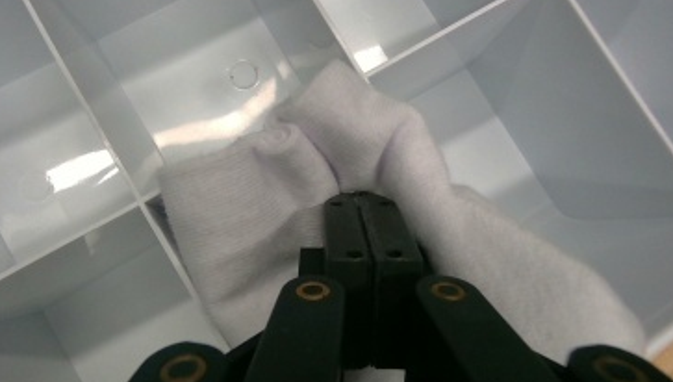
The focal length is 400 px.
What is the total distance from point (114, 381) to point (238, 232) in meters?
0.162

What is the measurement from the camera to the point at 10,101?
0.220 meters

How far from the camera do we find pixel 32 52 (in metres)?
0.214

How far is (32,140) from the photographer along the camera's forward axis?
0.720 feet

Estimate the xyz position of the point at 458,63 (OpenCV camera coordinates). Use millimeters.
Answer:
(70, -73, 238)

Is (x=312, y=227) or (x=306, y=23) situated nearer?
(x=312, y=227)

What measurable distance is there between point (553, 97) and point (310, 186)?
16.3 centimetres

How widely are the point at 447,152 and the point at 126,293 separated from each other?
20.1 cm

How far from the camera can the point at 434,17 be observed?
0.266 meters

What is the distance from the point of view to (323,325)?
62mm

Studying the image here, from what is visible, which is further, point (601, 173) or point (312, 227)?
point (601, 173)

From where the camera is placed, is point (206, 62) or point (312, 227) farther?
point (206, 62)

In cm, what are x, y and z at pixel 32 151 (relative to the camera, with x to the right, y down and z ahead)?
(-17.2, -2.3, 21.9)

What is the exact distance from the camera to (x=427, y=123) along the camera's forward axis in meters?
0.248

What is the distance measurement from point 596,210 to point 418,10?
6.36 inches

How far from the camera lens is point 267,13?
9.28 inches

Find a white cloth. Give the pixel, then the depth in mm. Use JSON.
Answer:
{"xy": [277, 193], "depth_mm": 125}

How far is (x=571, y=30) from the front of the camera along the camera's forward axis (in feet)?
0.637
